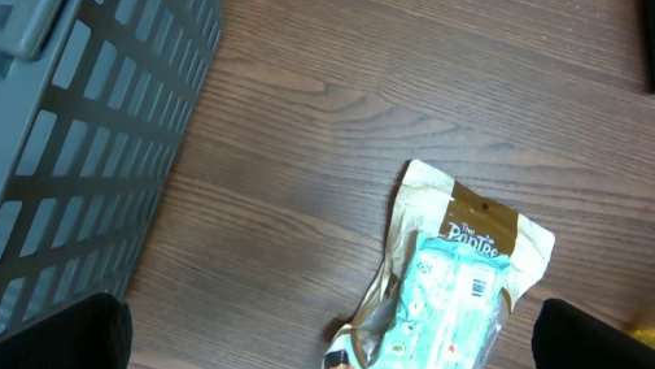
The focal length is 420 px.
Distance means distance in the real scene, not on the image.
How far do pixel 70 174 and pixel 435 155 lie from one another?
29.9 cm

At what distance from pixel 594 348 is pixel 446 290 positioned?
0.27 meters

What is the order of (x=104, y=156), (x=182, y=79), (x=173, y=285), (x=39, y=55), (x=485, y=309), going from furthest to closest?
(x=173, y=285), (x=485, y=309), (x=182, y=79), (x=104, y=156), (x=39, y=55)

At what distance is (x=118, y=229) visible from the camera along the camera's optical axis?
295mm

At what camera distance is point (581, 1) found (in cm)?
40.2

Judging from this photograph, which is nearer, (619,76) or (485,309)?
(485,309)

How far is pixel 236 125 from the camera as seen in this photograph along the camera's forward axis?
394 millimetres

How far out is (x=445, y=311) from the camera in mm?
343

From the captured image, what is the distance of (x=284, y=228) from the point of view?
393mm

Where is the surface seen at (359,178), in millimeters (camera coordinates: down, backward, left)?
(-6, -395, -30)

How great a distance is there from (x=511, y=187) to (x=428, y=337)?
6.30 inches

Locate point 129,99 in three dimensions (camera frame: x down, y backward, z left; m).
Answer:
(-0.048, -0.233, 0.111)

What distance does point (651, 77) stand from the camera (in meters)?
0.40

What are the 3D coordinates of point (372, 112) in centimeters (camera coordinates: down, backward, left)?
(-6.8, -39.6, -4.3)

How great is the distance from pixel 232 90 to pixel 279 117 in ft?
0.17

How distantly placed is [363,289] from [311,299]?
4.9cm

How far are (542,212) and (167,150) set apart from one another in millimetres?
341

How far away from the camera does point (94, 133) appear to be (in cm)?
20.7

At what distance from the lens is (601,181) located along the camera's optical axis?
39.9 centimetres

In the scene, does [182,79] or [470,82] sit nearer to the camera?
[182,79]

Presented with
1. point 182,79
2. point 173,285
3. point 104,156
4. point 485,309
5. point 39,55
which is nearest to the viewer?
point 39,55

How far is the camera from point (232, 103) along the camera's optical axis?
0.39 meters

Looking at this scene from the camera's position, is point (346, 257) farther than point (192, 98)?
Yes
